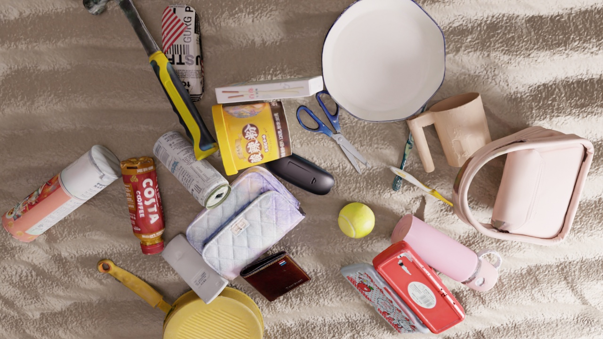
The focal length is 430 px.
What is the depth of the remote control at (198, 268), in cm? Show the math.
Edge pixels: (169, 242), (219, 294)
True size across the line of sight: about 13.5 cm
Size in pixels = sqrt((219 - 169)^2 + (294 - 242)^2) = 72 px
Distance from the camera = focal length * true size / size in pixels = 430 * 13.5 / 72 = 80.6 cm
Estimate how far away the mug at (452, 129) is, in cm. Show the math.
Edge pixels: (414, 142), (485, 116)
True size across the line of sight: about 13.0 cm
Size in pixels = sqrt((485 - 414)^2 + (142 - 116)^2) = 76 px
Distance from the camera = focal length * true size / size in pixels = 430 * 13.0 / 76 = 73.6 cm
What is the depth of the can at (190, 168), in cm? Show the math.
Edge pixels: (159, 137), (223, 201)
True size across the line of sight: about 15.3 cm
Size in pixels = sqrt((223 - 159)^2 + (201 - 137)^2) = 91 px
Distance from the camera = focal length * true size / size in pixels = 430 * 15.3 / 91 = 72.3 cm
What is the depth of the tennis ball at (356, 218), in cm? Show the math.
Edge pixels: (337, 220), (375, 220)
True size across the line of sight: about 6.8 cm
Size in pixels = 375 - 337 = 38 px
Distance from the camera = focal length * true size / size in pixels = 430 * 6.8 / 38 = 76.9 cm
